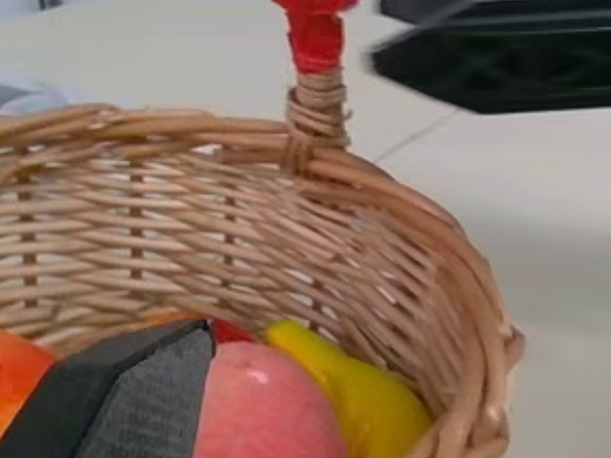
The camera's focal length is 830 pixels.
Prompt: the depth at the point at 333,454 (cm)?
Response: Roughly 18.9 cm

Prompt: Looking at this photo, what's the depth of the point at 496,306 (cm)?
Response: Roughly 18.1 cm

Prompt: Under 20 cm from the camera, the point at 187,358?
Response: Yes

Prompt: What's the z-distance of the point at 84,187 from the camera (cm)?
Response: Roughly 27.1 cm

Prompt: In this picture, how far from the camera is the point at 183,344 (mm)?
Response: Roughly 96 mm

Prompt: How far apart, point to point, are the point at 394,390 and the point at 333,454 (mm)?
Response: Roughly 42 mm

